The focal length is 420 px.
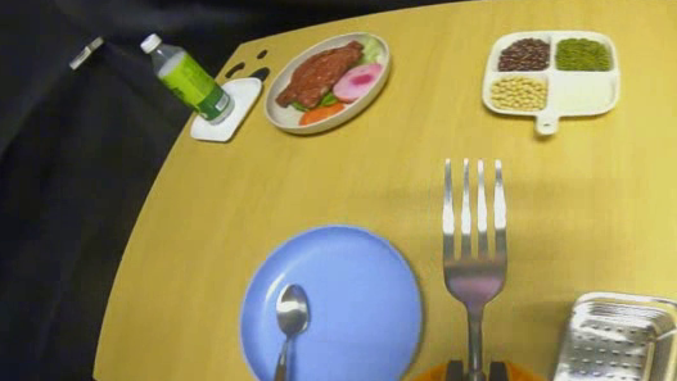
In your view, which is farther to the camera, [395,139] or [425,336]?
[395,139]

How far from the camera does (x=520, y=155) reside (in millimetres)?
405

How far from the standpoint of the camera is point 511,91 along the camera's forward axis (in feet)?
1.456

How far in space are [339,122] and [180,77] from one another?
31.5cm

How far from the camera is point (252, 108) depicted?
730 mm

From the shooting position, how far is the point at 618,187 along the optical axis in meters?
0.326

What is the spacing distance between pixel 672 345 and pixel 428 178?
311 millimetres

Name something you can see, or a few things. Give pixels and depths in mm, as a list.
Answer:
- square metal cutlery holder (621, 358): 232 mm
- blue plate (350, 304): 406 mm
- green bottle (189, 80): 668 mm
- silver fork (475, 276): 145 mm
- silver spoon (284, 343): 409 mm

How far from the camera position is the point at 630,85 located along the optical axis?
1.243 ft

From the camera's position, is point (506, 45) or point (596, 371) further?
point (506, 45)

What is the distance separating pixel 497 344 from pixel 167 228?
554 mm

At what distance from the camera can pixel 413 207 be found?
439 millimetres

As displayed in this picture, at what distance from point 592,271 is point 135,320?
650 mm

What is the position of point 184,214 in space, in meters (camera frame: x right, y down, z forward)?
(-0.257, 0.041, 0.658)

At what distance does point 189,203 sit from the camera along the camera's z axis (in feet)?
2.187

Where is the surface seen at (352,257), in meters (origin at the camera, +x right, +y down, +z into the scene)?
(0.013, 0.078, 0.432)

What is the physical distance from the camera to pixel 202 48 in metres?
1.014

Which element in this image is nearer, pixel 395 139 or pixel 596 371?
pixel 596 371
